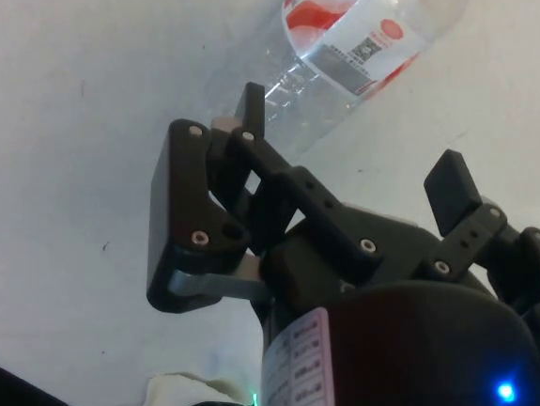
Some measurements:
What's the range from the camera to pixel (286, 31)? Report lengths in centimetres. 29.5 centimetres.
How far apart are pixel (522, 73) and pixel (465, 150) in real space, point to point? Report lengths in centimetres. 7.3 centimetres.
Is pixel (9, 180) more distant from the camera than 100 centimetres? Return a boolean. False
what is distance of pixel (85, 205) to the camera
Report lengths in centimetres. 44.9 centimetres.
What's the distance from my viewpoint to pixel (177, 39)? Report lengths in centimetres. 33.9 centimetres.
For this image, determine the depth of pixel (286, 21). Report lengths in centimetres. 29.6 centimetres.
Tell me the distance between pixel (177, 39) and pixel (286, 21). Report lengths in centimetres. 7.6 centimetres.
